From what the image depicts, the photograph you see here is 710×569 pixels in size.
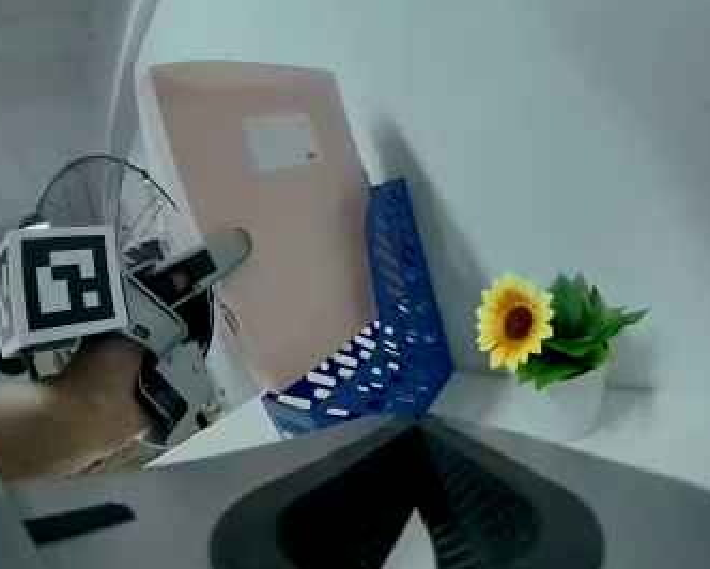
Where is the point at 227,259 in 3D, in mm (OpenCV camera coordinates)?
(-106, -19, 266)

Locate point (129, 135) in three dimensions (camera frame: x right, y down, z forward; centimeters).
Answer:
(-183.2, -112.5, 223.2)

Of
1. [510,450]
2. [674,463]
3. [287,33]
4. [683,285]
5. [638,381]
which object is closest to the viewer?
[510,450]

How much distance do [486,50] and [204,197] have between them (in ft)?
1.10

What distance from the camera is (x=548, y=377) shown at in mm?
242

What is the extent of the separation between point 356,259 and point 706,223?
37.6 centimetres

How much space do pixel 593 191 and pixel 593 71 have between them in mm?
124

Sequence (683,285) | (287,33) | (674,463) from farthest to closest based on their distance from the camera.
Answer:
(287,33)
(683,285)
(674,463)

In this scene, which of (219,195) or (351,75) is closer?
(219,195)

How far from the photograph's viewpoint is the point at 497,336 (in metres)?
0.29

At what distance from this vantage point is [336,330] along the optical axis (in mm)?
355

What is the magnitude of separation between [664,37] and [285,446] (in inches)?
15.99

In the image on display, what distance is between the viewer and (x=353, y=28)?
40.5cm

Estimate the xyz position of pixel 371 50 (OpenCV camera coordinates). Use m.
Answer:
(0.012, -0.335, 0.399)

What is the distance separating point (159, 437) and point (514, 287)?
1.062ft

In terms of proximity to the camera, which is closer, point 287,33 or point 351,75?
point 351,75

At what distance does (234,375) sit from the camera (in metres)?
1.49

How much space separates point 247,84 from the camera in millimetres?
296

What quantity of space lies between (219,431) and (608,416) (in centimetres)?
54.9

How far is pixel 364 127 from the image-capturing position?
45.5cm

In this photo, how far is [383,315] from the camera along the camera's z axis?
383mm

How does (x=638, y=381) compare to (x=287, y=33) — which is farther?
(x=287, y=33)

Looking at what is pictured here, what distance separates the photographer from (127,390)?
7.90 inches
